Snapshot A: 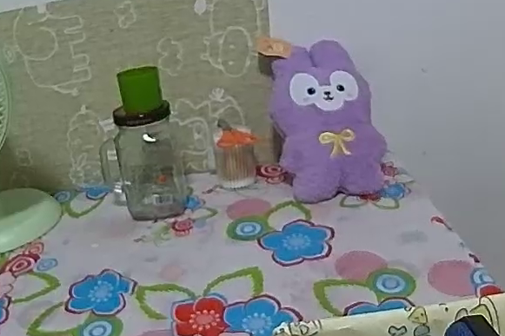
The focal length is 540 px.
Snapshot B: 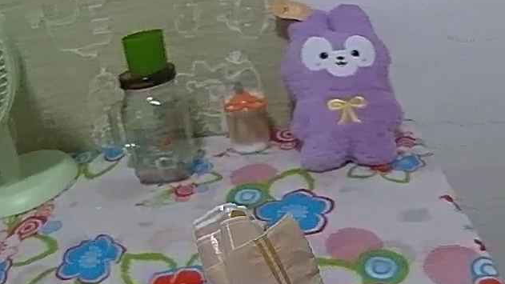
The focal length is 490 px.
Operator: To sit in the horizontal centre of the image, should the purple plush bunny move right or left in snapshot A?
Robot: left
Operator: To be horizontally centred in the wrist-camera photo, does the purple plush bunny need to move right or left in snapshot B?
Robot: left
